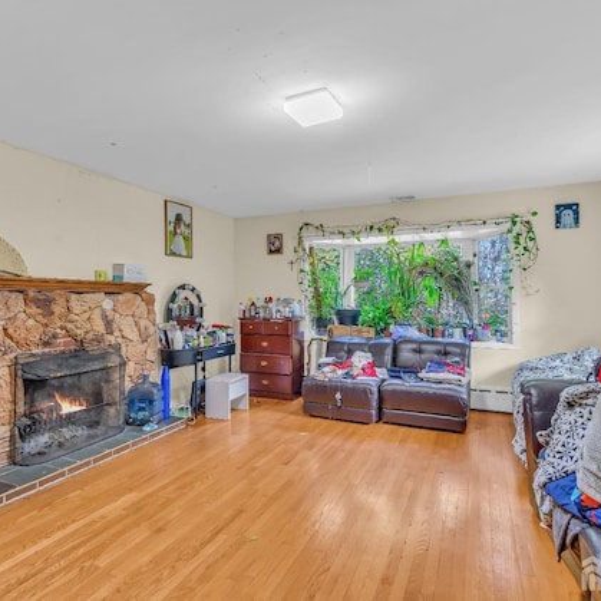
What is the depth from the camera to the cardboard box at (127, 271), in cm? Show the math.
Edge pixels: (111, 272), (147, 274)
Actual size across the view ≈ 35.4 cm
Size in the image = sqrt((147 - 111)^2 + (274 - 272)^2) = 36 px
Focal length ≈ 410 px
Distance from the camera = focal length * actual size / size in the image = 410 * 35.4 / 36 = 403.2 cm
